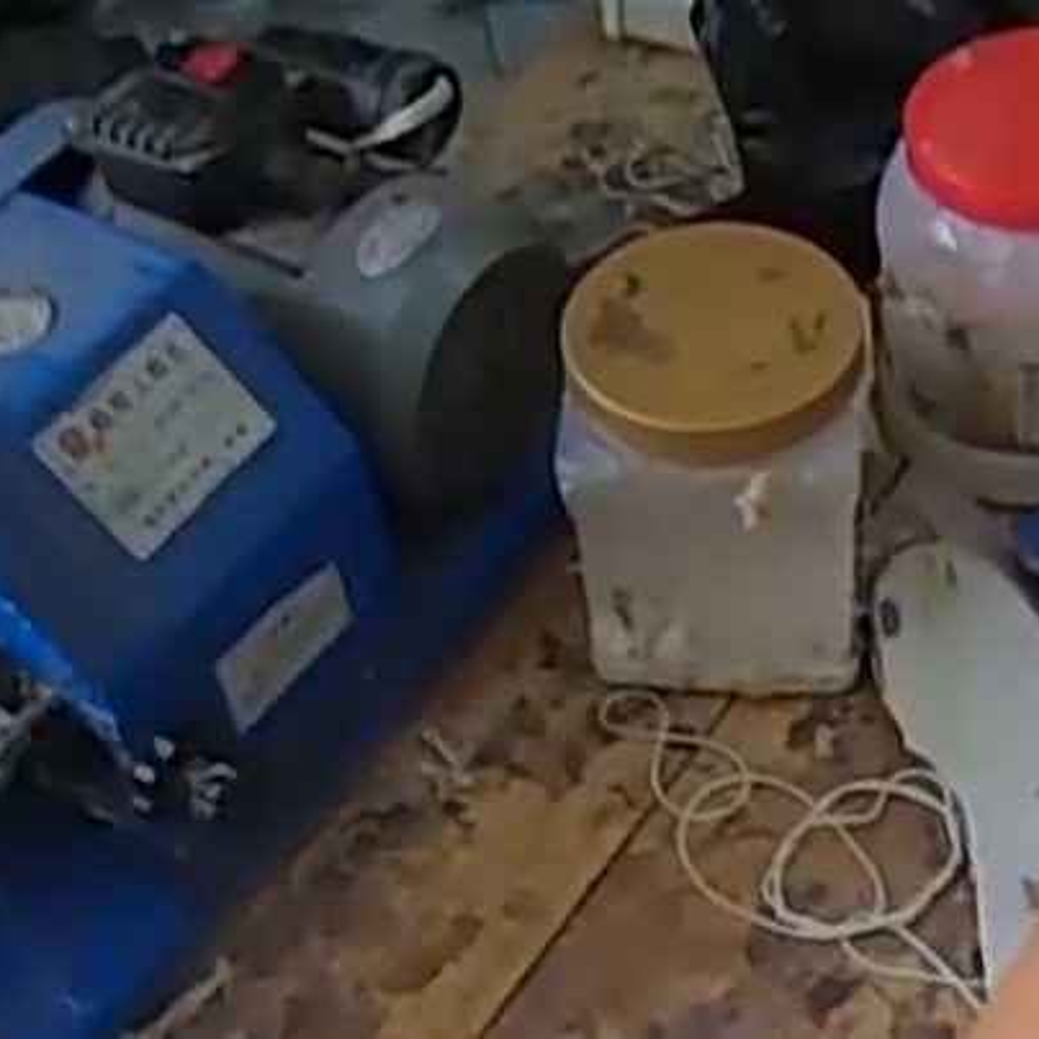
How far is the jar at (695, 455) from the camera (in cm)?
81.4
